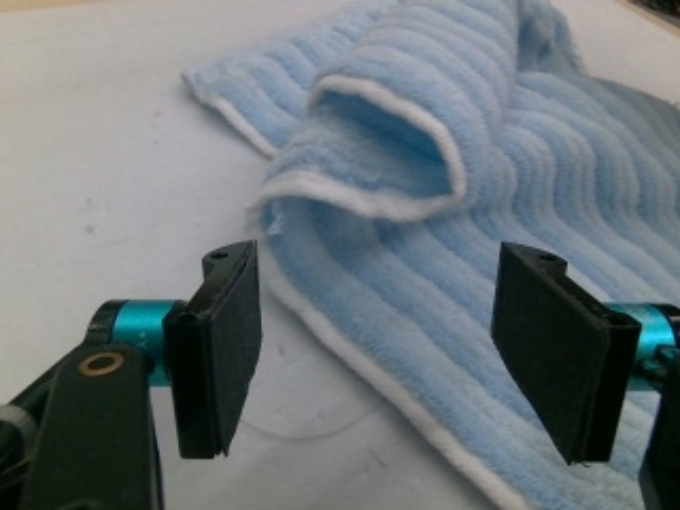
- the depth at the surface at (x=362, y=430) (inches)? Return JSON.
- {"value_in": 4.8}
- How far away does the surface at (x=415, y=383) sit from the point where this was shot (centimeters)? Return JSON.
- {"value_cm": 13.4}
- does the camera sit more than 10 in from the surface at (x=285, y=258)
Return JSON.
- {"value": false}
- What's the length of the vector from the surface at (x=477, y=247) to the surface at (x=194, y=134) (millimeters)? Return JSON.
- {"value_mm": 116}
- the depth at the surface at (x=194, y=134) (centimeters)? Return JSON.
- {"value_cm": 18.1}
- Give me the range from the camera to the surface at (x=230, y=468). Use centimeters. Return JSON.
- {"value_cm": 11.0}
